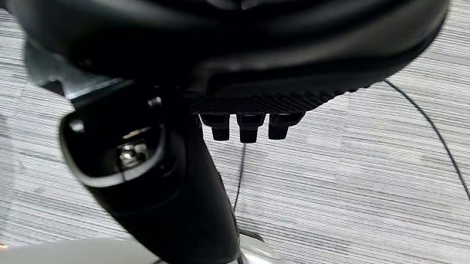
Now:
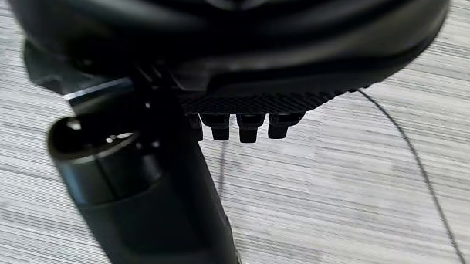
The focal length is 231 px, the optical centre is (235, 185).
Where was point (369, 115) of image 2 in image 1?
[396, 105]
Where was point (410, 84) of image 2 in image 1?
[437, 74]
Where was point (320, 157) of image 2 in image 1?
[346, 146]
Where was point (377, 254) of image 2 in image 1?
[406, 244]
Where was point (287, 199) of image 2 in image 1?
[313, 188]
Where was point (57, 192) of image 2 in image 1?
hidden
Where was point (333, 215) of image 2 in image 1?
[359, 205]
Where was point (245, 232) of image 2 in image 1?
[271, 221]
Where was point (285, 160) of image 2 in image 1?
[311, 150]
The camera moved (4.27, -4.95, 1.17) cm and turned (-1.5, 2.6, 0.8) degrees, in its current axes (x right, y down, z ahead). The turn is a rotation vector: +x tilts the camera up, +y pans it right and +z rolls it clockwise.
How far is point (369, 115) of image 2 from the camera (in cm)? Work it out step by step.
Match in image 1: (396, 105)
Lens distortion: small
Corrected for the turn = (396, 105) rotated by (1.5, -2.6, -0.8) degrees = (381, 99)
Shift in y = 99 - 115 = -16 px
Pixels from centre = 99 - 185 = -86 px
Depth = (focal length * move down - pixels from centre * move ahead) / shift = (231 * (-4.95) - (-86) * 1.17) / (-16) = (-1143.45 - (-100.62)) / (-16) = -1042.83 / (-16) = 65.2 cm
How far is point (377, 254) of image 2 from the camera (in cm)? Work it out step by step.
Match in image 1: (406, 244)
Lens distortion: small
Corrected for the turn = (406, 244) rotated by (1.5, -2.6, -0.8) degrees = (390, 234)
Shift in y = 234 - 254 = -20 px
Pixels from centre = 234 - 185 = 49 px
Depth = (focal length * move down - pixels from centre * move ahead) / shift = (231 * (-4.95) - 49 * 1.17) / (-20) = (-1143.45 - 57.33) / (-20) = -1200.78 / (-20) = 60.0 cm
